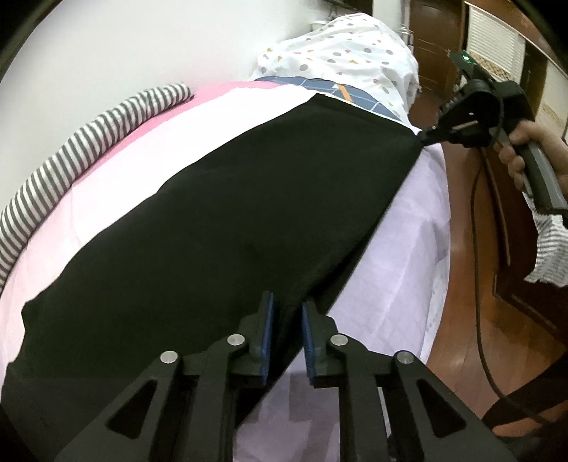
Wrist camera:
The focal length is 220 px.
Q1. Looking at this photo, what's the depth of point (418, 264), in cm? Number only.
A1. 14.5

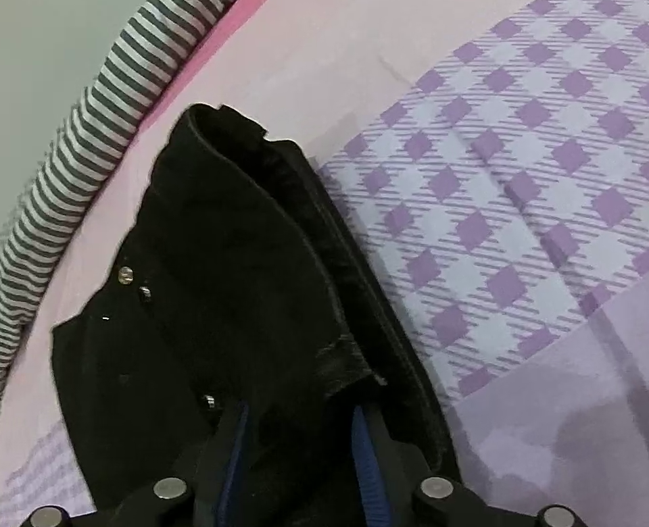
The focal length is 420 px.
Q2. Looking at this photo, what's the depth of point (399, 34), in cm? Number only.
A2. 22.8

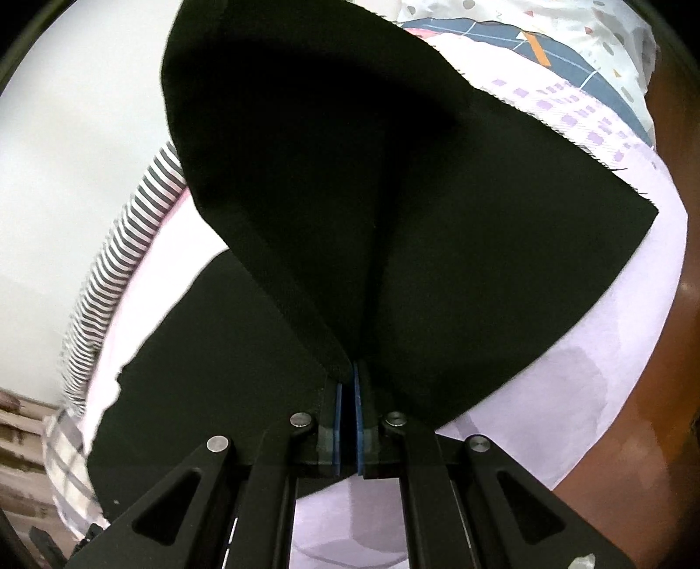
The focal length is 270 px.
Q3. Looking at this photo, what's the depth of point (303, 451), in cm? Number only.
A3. 7.1

